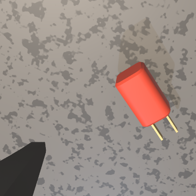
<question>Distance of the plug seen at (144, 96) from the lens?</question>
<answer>8.2 inches.</answer>
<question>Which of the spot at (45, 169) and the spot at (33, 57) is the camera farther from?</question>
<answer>The spot at (45, 169).</answer>
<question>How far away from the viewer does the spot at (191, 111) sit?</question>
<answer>9.3 inches.</answer>
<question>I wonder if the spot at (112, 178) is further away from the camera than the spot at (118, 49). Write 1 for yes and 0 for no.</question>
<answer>1</answer>
